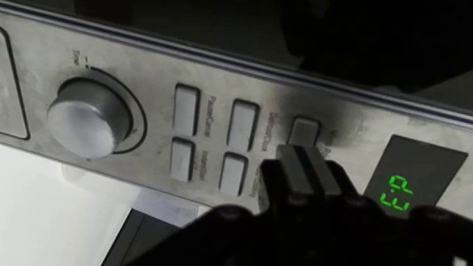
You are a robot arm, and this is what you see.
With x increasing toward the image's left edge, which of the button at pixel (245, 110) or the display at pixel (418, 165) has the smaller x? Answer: the display
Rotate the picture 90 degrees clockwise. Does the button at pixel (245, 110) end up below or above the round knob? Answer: below
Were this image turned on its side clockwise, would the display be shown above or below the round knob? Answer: below
